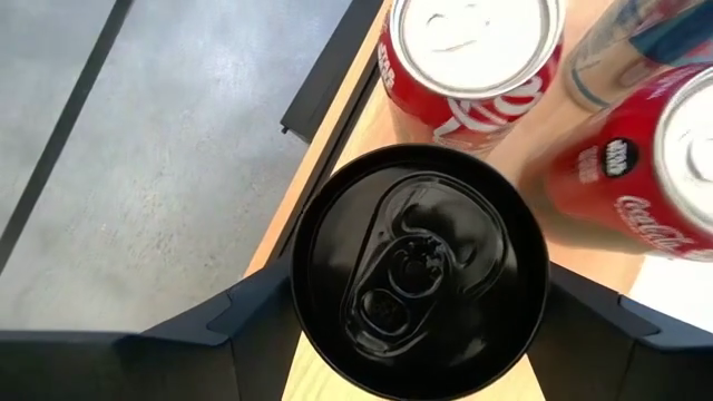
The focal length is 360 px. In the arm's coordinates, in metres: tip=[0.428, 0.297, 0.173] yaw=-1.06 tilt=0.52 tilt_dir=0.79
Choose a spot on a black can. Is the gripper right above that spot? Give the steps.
Black can: pixel (420, 271)
Going straight down, the gripper lands at: (393, 267)
Gap right in the image ≈ 0.008 m
Gap up in the image ≈ 0.000 m
Image right, in the arm's axes = (cos(yaw), sin(yaw)) = (cos(-1.06), sin(-1.06)) = (0.489, -0.872)
Image up, in the arm's axes = (-sin(yaw), cos(yaw)) = (0.872, 0.489)
Move = gap right * image right + gap up * image up = 0.008 * (0.489, -0.872) + 0.000 * (0.872, 0.489) = (0.004, -0.007) m
New position = tip + move = (0.428, 0.297) + (0.004, -0.007) = (0.432, 0.290) m
Distance to move = sqrt(0.004^2 + (-0.007)^2) = 0.008 m
Lined up (within 0.02 m)? 0.008 < 0.02, so yes
